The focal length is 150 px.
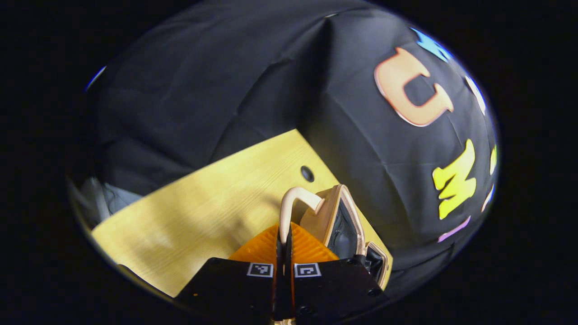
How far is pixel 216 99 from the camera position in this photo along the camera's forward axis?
13.90 inches

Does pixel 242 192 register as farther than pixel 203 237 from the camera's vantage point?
Yes

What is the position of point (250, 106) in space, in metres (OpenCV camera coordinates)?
(-0.130, -0.230, 0.454)

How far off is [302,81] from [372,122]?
261mm

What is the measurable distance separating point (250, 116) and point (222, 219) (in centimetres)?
41.3

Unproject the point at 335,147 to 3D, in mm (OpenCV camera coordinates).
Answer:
(157, -67, 462)

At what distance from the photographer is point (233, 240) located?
179mm

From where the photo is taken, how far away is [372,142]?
394mm

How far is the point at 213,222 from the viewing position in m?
0.175

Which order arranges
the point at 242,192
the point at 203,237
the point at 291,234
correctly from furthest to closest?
the point at 242,192 → the point at 203,237 → the point at 291,234

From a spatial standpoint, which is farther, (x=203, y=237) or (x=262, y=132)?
(x=262, y=132)

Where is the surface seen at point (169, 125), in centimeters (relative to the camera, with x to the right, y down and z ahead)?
(-36.2, -13.7, 31.3)

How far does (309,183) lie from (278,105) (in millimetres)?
303

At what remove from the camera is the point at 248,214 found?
0.220 meters

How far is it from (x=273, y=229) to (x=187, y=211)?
13.3 cm

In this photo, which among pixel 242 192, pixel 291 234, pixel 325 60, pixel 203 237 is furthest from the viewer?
pixel 325 60

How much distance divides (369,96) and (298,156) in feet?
0.994

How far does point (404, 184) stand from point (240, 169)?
0.532 m

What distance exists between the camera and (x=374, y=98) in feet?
1.085

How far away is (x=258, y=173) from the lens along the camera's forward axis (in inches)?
11.20

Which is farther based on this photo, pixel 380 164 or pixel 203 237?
pixel 380 164

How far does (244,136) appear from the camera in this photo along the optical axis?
1.684 ft

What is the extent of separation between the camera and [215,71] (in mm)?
268
